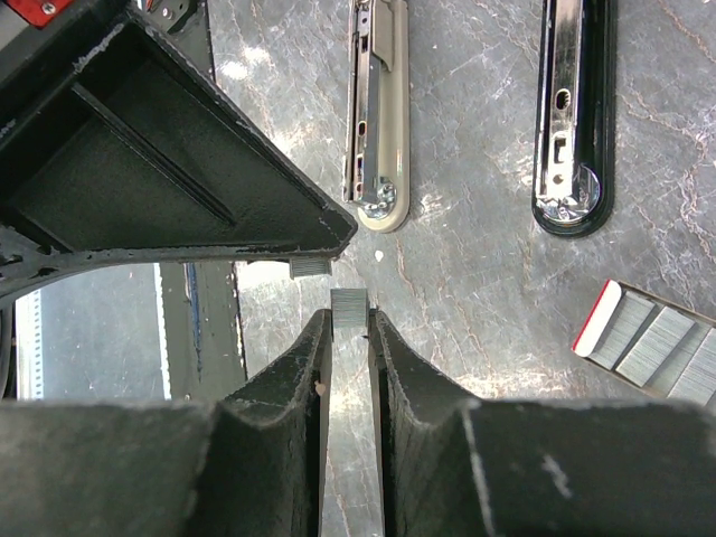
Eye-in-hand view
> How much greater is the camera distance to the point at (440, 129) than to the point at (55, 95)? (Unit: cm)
Around 17.0 centimetres
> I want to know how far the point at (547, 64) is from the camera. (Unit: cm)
Around 20.7 centimetres
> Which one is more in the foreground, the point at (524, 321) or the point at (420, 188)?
The point at (524, 321)
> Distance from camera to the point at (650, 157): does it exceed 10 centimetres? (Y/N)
Y
